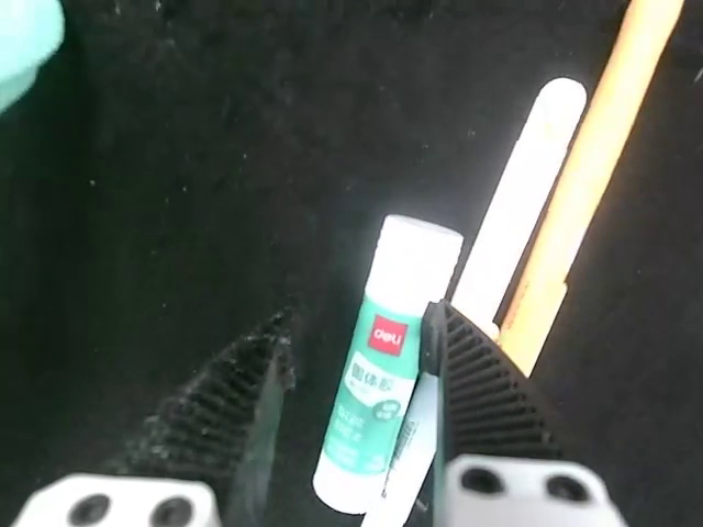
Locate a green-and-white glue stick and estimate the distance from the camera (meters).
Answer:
[385, 384], 0.133 meters

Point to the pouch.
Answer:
(22,45)

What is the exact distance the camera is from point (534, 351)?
141mm

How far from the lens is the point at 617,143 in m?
0.127

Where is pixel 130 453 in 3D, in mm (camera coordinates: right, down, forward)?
(-39, 32, 84)

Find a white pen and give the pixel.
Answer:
[516,210]

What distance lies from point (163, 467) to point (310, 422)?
7.0 centimetres

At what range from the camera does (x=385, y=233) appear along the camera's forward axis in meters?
0.127

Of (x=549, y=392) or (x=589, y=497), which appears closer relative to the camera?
(x=589, y=497)

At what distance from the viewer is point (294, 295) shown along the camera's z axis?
0.136 metres

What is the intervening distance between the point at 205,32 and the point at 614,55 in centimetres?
9.9

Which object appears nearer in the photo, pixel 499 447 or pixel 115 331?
pixel 499 447

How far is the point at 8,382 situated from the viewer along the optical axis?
0.447 ft

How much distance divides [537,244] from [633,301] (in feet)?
0.116

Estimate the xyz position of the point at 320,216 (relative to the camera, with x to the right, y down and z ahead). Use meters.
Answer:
(-0.011, -0.012, 0.130)

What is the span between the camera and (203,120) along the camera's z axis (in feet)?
0.397

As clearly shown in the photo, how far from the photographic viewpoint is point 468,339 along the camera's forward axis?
114 mm

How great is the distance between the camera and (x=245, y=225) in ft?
0.424

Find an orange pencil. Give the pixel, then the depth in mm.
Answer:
[593,165], 128 mm

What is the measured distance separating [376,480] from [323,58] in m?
0.114
